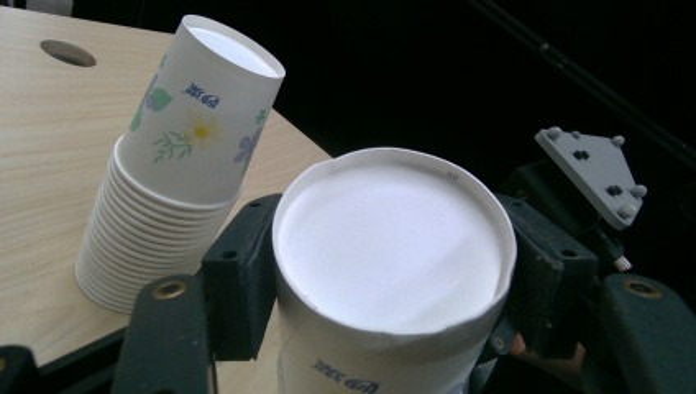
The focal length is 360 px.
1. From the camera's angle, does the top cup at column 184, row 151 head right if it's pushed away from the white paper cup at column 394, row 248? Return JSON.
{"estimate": "no"}
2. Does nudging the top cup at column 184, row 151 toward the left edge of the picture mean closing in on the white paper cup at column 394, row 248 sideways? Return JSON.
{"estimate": "no"}
